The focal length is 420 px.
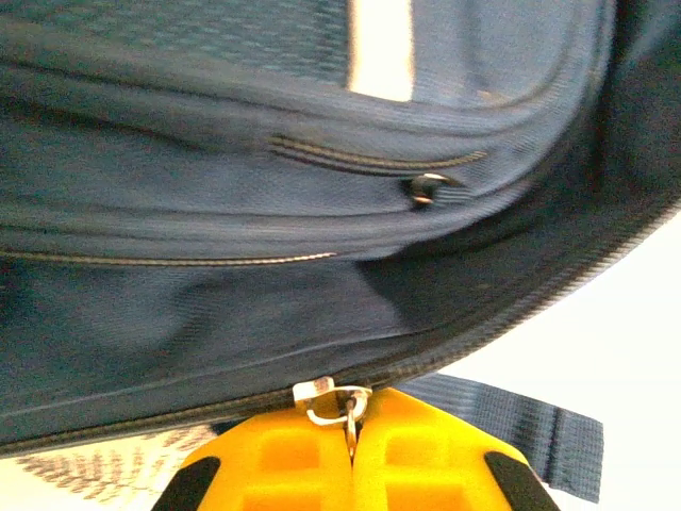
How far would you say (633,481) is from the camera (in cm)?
15.6

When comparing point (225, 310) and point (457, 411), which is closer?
point (225, 310)

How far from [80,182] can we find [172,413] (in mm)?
48

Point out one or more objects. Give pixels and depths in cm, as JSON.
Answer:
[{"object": "webbing strap", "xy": [537, 431], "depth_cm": 14.2}]

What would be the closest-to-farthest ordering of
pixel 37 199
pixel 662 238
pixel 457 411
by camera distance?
1. pixel 37 199
2. pixel 457 411
3. pixel 662 238

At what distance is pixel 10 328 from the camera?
8.0cm

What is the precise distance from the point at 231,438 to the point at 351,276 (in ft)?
0.14

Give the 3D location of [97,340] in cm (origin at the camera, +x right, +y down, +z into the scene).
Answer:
(-5.1, 1.7, 8.5)

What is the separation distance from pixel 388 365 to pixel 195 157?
54mm

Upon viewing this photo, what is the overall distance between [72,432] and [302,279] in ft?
0.19

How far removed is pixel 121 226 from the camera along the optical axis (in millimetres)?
76

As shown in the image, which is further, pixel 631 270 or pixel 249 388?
pixel 631 270

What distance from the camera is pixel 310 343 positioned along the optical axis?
91 mm

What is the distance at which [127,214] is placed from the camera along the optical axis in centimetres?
7.5

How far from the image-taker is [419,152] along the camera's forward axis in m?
0.09

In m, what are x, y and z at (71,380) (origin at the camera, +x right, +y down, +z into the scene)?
(-0.057, 0.026, 0.086)

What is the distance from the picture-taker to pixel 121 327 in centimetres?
8.5

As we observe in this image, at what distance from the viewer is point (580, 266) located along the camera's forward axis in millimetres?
86
